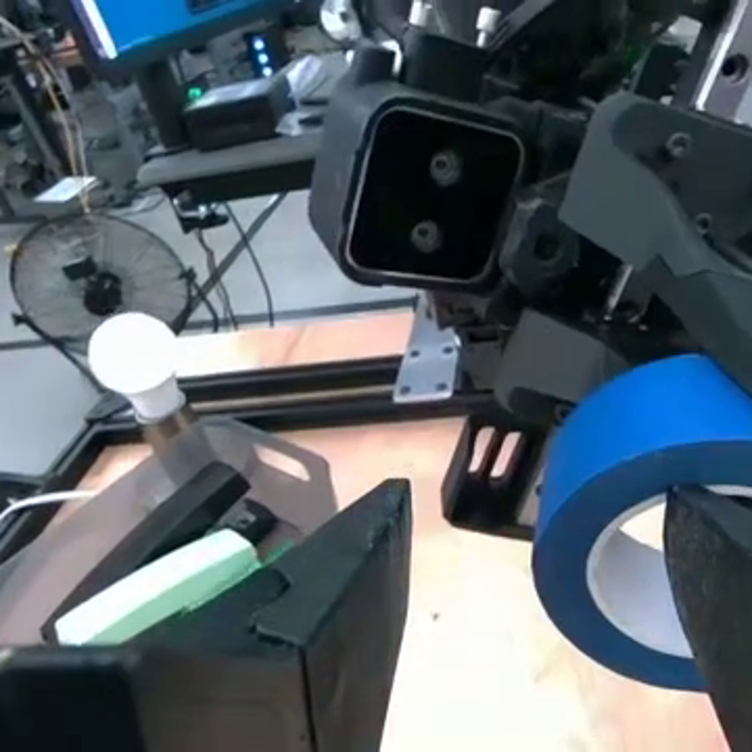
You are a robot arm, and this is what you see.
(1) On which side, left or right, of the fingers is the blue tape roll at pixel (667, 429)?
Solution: Right.
